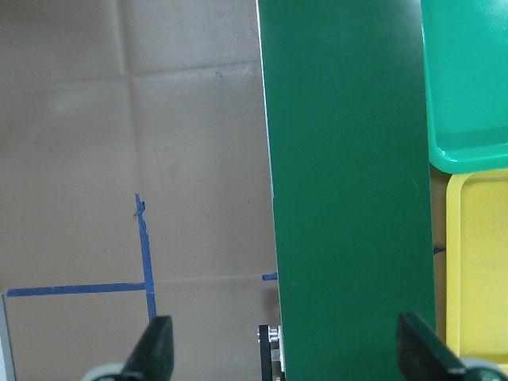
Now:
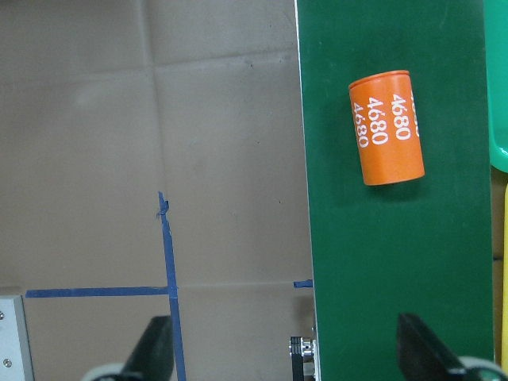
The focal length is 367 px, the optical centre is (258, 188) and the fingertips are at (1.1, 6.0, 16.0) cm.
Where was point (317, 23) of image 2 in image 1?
[277, 43]
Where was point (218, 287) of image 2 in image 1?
[192, 282]
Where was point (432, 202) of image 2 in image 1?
[382, 202]
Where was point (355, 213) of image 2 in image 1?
[315, 211]
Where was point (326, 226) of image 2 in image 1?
[289, 223]
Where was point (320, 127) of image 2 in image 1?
[283, 134]
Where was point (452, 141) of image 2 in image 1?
[398, 150]
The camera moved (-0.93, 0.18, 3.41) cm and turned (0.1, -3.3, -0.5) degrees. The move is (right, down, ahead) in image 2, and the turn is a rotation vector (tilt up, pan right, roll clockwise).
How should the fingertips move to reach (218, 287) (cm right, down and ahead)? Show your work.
Same point in image 1: (192, 282)
Lens distortion: small
Without the rotation = (192, 282) rotated by (-0.1, 3.3, 0.5) degrees = (213, 281)
Shift in y = 281 - 287 = -6 px, too small to triangulate
Depth by eye ≈ 41.1 cm
Right of the camera = (x - centre x) · depth / focal length = (218 - 258) · 41.1 / 367 = -4.5 cm
Down from the camera = (y - centre y) · depth / focal length = (287 - 188) · 41.1 / 367 = 11.1 cm
From the fingertips = (right, down, depth) - fingertips = (-4.5, 11.1, 41.1) - (1.1, 6.0, 16.0) = (-5.6, 5.1, 25.1) cm
Between the fingers? no
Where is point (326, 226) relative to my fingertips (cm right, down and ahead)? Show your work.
Same point in image 1: (289, 223)
Lens distortion: small
Without the rotation = (289, 223) rotated by (-0.1, 3.3, 0.5) degrees = (310, 224)
Shift in x = 310 - 326 = -16 px
Pixels from centre = 310 - 258 = 52 px
Depth = (focal length · move right - pixels from centre · move ahead) / shift = (367 · (-0.93) - 52 · 3.41) / (-16) = (-341.31 - 177.32) / (-16) = -518.63 / (-16) = 32.4 cm
Right of the camera = (x - centre x) · depth / focal length = (326 - 258) · 32.4 / 367 = 6.0 cm
Down from the camera = (y - centre y) · depth / focal length = (226 - 188) · 32.4 / 367 = 3.4 cm
From the fingertips = (right, down, depth) - fingertips = (6.0, 3.4, 32.4) - (1.1, 6.0, 16.0) = (4.9, -2.6, 16.4) cm
Between the fingers? no
